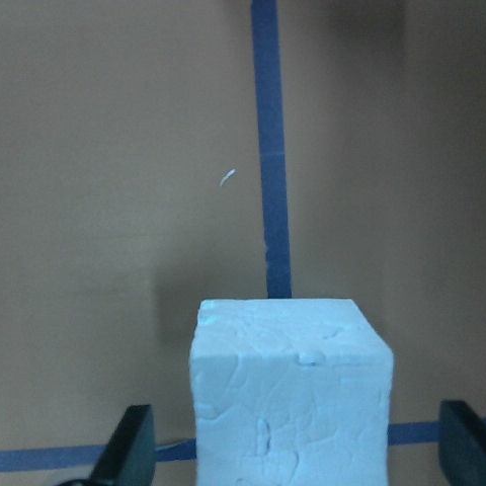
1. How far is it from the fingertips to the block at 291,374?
Roughly 44 mm
